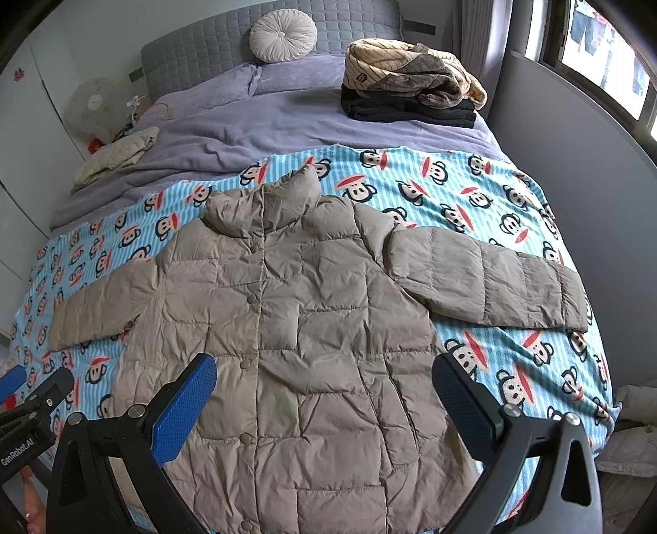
Going by depth from the camera, is the spot at pixel x=127, y=308 the nearer one relative to the spot at pixel x=257, y=391?

No

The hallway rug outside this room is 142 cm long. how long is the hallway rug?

The hallway rug is 142 cm long.

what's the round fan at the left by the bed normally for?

It blows air around to cool the room.

Say how far the beige puffer jacket @ x=288, y=332 is from the spot at pixel x=540, y=322. Measure in cm.

roughly 44.2 centimeters

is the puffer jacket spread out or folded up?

spread out flat

What's the distance to the spot at pixel x=378, y=218 from the camera position (cm)?

44.7 centimeters from the camera.

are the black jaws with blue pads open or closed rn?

open, nothing gripped

Tell me which of the spot at pixel x=494, y=191 and the beige puffer jacket @ x=288, y=332 sits nearer to the lens.

The nearer one is the beige puffer jacket @ x=288, y=332.

